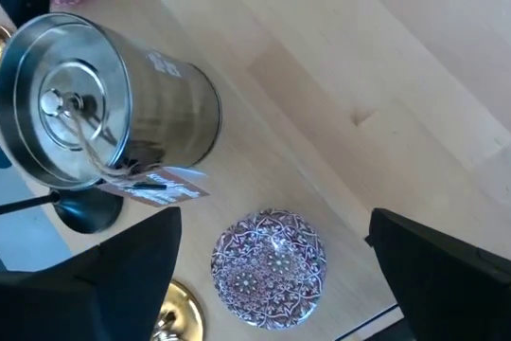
The paper tag is, relative to the gripper in this image, on the left.
To reach the paper tag, the mauve glittery round holder seen at (x=269, y=258) would have to move horizontally in the image, toward the left.
The way the paper tag must go, vertically in the frame, to land at the mauve glittery round holder seen at (x=269, y=258) is down.
